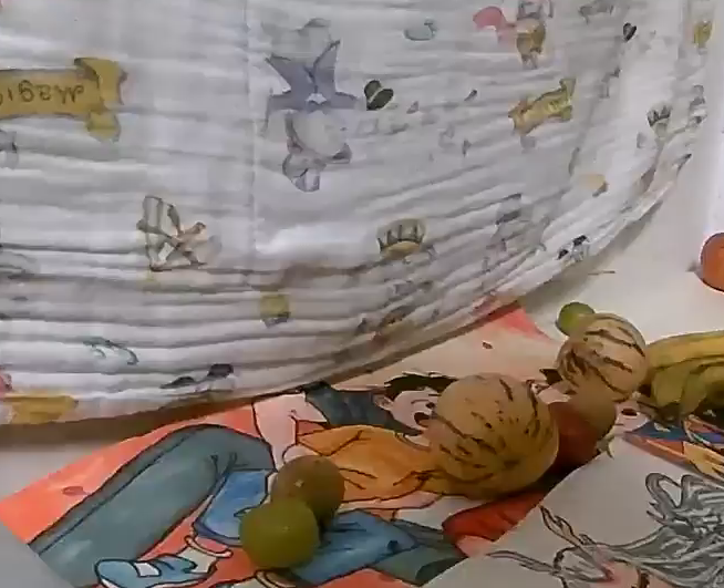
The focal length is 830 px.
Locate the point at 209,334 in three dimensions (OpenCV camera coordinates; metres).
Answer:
(-0.065, 0.016, 0.347)

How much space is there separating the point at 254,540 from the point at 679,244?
24.96 inches

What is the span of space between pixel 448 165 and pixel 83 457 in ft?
0.76

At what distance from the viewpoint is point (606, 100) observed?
0.57 metres

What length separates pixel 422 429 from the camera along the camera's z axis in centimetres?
40.4

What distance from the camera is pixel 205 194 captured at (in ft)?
1.06

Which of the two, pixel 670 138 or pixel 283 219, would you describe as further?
pixel 670 138

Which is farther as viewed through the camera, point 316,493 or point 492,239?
point 492,239

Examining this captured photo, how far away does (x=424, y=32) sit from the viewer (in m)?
0.39

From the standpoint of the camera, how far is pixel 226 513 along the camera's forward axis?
31.3cm

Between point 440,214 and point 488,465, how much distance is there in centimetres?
15.5

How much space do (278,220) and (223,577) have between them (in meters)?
0.15

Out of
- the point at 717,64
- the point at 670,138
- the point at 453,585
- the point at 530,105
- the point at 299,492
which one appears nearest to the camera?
the point at 453,585

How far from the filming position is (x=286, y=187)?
35.4 centimetres

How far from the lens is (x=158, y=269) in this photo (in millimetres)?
319

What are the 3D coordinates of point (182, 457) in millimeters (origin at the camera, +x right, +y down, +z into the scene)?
(-78, 68, 343)

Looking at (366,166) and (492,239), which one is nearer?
(366,166)

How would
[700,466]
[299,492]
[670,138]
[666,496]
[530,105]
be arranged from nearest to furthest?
1. [299,492]
2. [666,496]
3. [700,466]
4. [530,105]
5. [670,138]

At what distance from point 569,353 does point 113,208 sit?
10.59 inches

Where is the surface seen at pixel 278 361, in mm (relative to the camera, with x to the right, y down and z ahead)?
(-39, 31, 383)

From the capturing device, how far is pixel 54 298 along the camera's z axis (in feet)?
0.97

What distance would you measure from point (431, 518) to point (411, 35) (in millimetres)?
224

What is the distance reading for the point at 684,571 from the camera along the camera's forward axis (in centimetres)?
29.1
